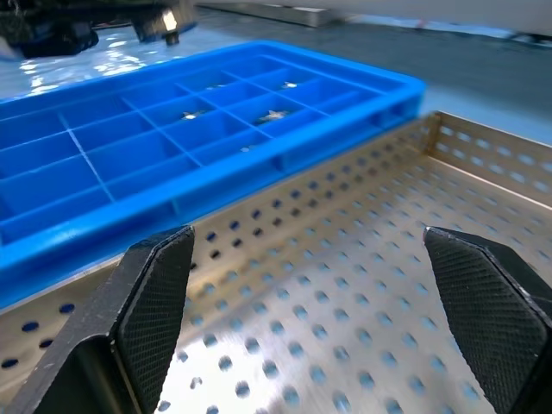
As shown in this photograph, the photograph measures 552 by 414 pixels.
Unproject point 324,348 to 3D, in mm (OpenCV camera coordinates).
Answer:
(25, 66, 157)

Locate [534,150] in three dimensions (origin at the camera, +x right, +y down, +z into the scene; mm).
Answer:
(176, -38, 222)

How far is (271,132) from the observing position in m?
0.26

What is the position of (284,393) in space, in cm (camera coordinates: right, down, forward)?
(0.6, 7.9, 14.2)

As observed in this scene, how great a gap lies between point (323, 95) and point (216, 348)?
0.841 feet

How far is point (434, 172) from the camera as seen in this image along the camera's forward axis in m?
0.26

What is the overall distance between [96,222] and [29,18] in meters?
0.10

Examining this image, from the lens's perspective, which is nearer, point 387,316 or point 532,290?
point 532,290

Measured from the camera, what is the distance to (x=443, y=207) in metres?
0.23

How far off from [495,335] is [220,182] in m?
0.14

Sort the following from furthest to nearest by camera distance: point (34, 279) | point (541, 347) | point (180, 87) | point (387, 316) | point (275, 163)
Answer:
point (180, 87) → point (275, 163) → point (387, 316) → point (34, 279) → point (541, 347)

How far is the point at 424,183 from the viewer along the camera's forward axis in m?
0.25

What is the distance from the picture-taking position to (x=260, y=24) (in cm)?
77.9

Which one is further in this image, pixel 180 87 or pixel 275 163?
pixel 180 87

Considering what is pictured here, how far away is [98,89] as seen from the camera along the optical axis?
1.017 feet

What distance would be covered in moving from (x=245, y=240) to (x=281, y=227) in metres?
0.03

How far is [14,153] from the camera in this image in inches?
9.71

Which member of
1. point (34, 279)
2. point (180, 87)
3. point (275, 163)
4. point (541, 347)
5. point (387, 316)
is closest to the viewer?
point (541, 347)

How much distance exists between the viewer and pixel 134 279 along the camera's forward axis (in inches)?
2.63

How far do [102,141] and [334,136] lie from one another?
0.19 metres

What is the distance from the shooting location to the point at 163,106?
30.1 centimetres

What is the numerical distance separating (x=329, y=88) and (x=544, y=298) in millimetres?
292
